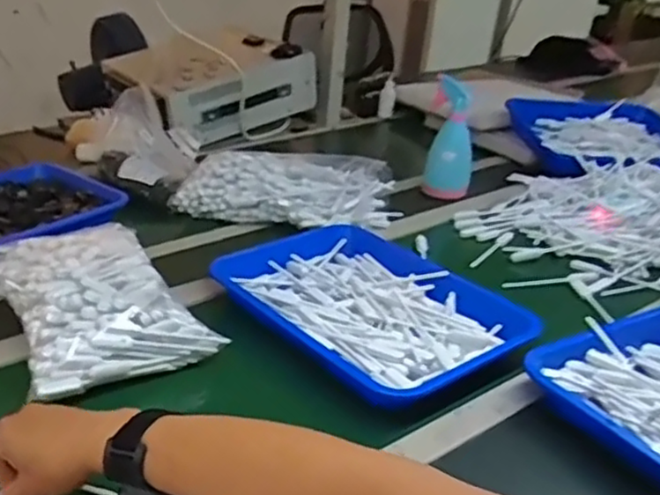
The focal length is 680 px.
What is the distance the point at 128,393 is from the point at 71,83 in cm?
119.3

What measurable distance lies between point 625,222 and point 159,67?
94.1cm

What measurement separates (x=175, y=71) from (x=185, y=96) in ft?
0.283

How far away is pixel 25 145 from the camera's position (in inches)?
53.02

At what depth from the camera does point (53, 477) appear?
48.3 centimetres

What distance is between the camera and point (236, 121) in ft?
4.803

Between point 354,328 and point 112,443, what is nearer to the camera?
point 112,443

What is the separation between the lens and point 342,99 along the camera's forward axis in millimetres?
1738

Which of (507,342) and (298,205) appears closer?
(507,342)

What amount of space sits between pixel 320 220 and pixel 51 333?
504mm

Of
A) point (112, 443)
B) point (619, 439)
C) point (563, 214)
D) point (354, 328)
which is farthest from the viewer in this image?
point (563, 214)

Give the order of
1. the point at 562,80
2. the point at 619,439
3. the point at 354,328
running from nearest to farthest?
1. the point at 619,439
2. the point at 354,328
3. the point at 562,80

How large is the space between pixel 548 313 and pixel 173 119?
79.8cm

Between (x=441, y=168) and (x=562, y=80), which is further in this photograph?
(x=562, y=80)

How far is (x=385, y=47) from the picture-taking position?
243.1 centimetres

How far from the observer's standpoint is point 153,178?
4.007 ft

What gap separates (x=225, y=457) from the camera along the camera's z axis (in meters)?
0.419

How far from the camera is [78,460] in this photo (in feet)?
1.567

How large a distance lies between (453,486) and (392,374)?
0.370m

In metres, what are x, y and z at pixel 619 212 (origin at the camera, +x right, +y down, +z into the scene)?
(0.463, -0.049, 1.179)

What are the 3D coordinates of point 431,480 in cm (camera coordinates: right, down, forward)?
(5.6, 13.0, 37.1)

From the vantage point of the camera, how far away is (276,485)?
393mm

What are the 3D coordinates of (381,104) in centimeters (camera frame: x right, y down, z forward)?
(12.1, -34.7, 178.0)
